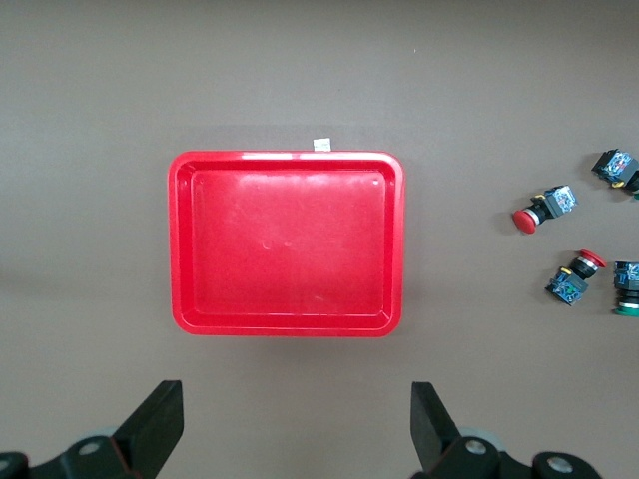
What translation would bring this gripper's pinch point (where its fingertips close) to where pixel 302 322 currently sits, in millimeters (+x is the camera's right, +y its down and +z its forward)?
(-20, 55, 408)

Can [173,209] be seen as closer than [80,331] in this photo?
Yes

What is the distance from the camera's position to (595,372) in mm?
584

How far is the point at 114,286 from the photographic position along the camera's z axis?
592 millimetres

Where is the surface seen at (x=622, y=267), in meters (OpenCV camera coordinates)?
(0.436, 0.035, 0.558)

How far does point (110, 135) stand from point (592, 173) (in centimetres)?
71.0

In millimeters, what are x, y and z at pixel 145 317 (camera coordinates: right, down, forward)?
(-274, 114, 595)

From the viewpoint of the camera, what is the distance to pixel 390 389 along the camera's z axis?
0.595 metres

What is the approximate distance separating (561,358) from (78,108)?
817 millimetres

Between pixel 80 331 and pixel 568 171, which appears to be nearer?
pixel 568 171

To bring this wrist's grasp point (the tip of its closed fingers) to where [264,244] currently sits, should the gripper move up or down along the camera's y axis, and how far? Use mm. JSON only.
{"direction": "up", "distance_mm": 61}

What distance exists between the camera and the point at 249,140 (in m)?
0.565

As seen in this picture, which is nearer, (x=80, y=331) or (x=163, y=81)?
(x=163, y=81)

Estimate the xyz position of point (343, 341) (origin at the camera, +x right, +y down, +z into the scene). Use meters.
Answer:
(0.033, 0.149, 0.590)

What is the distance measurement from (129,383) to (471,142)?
25.16 inches

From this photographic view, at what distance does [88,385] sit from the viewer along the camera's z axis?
60.8 centimetres

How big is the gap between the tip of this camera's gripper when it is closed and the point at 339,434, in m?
0.501

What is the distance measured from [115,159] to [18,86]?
17.5 centimetres

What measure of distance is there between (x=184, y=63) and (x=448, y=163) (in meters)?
0.410

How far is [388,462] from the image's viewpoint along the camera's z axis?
23.87 inches

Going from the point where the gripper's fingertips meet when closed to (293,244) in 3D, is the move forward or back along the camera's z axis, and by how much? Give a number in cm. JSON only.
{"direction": "forward", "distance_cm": 41.2}

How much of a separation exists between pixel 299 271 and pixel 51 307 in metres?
0.392

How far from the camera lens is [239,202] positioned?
572 mm

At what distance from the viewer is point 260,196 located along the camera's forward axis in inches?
22.47

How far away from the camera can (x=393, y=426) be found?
0.600 m
